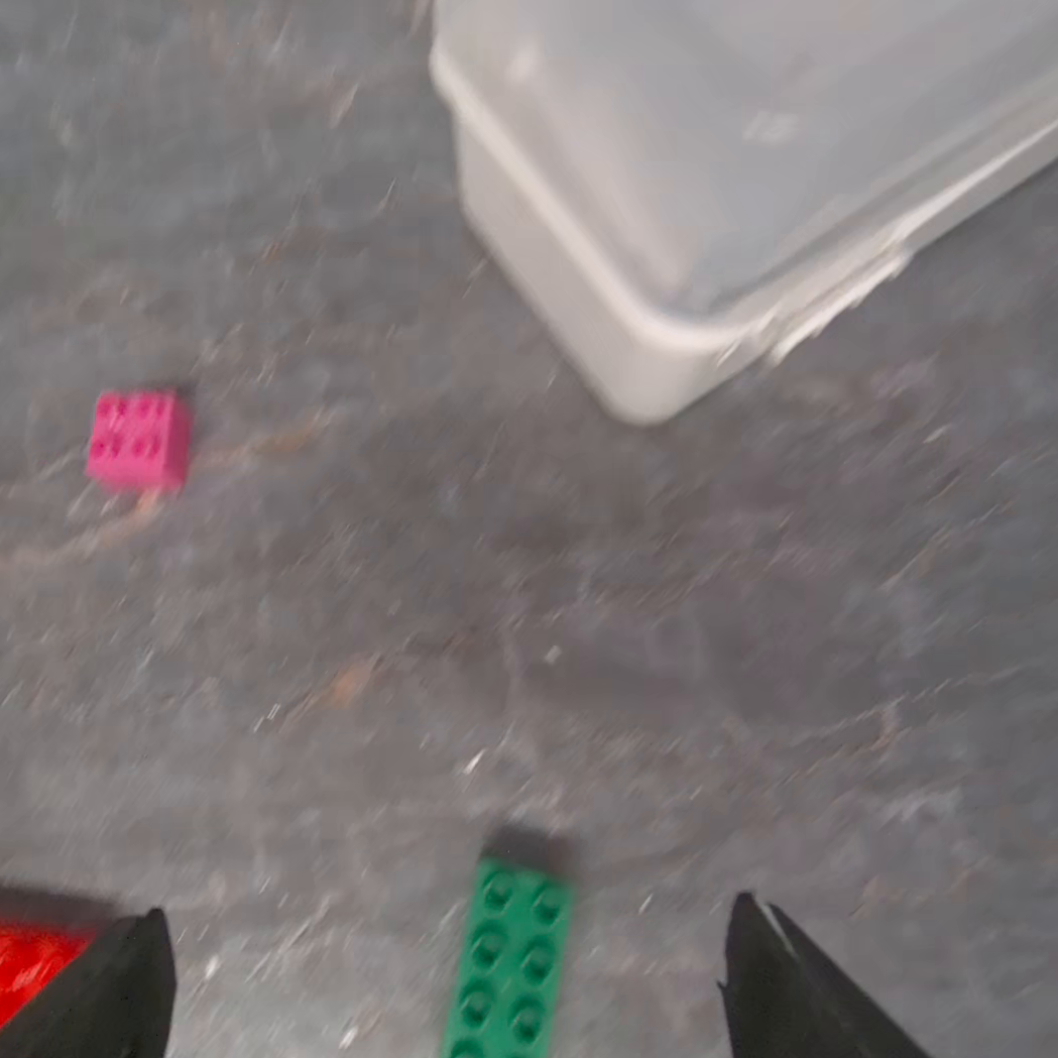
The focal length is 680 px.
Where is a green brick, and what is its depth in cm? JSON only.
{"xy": [514, 926], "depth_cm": 21.9}
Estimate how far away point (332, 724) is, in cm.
25.5
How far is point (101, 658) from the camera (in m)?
0.267
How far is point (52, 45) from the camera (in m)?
0.350
